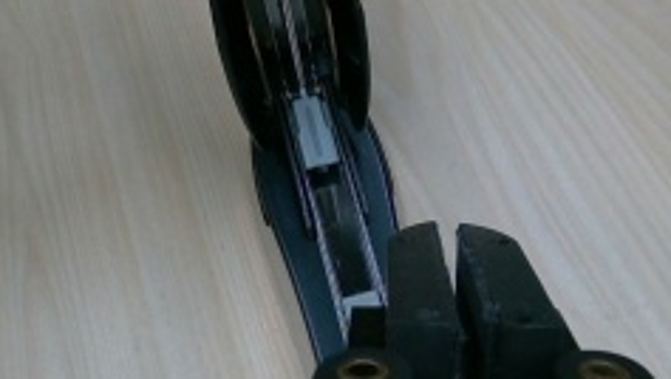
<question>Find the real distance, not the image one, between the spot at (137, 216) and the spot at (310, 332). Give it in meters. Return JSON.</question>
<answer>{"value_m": 0.09}</answer>
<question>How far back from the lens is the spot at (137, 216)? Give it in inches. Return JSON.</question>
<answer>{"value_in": 10}</answer>
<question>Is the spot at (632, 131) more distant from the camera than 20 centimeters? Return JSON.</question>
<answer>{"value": true}</answer>
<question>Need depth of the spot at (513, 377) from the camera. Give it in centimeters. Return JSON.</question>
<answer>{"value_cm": 7}</answer>
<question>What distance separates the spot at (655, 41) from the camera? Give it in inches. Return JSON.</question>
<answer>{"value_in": 11}</answer>
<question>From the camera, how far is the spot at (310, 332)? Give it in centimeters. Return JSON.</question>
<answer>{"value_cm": 22}</answer>
